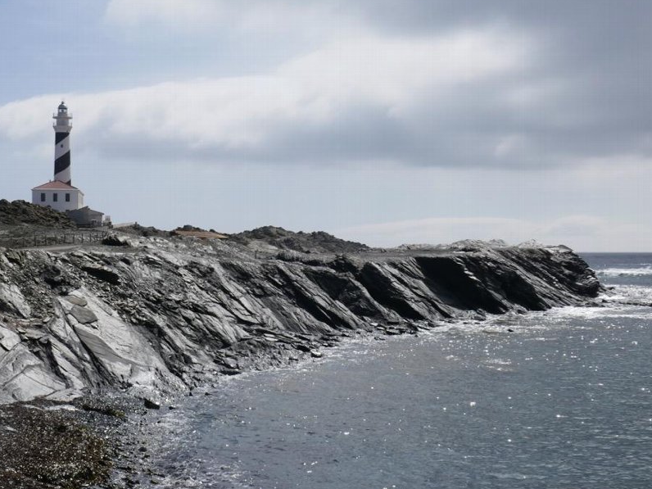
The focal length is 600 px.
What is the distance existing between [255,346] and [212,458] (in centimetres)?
2063

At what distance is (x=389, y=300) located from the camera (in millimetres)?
65281

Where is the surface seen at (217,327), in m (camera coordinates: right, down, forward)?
(-8.16, 6.22, 45.23)

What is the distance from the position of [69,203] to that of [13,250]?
3925 centimetres

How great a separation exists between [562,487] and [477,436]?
6.08 m

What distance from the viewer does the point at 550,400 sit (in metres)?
35.5

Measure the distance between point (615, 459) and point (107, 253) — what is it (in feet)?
126

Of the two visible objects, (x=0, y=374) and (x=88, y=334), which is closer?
(x=0, y=374)

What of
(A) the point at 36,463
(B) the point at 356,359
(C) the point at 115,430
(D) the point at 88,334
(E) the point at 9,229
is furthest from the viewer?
(E) the point at 9,229

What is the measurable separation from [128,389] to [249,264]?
25.9m

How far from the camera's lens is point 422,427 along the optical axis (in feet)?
96.9

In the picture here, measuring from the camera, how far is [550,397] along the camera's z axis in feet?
119

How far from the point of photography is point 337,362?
145ft

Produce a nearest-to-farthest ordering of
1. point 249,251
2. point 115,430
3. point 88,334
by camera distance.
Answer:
point 115,430 < point 88,334 < point 249,251

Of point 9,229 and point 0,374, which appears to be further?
point 9,229

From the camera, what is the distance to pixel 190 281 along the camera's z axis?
49.7 metres

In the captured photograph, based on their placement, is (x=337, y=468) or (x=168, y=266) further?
(x=168, y=266)

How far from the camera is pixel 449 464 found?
970 inches

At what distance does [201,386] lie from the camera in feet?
119

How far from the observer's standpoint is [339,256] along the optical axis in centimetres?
6930

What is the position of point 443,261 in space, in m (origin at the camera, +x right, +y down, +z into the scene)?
(14.65, 2.17, 75.90)

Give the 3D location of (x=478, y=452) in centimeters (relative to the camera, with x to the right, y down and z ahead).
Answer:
(659, 899, 2626)

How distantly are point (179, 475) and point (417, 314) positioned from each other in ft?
147
